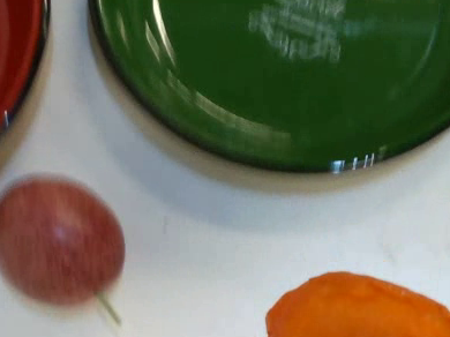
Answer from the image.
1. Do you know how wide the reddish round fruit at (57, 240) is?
About 65 mm across.
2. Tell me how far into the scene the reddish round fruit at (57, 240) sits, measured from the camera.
Somewhere near 309 mm.
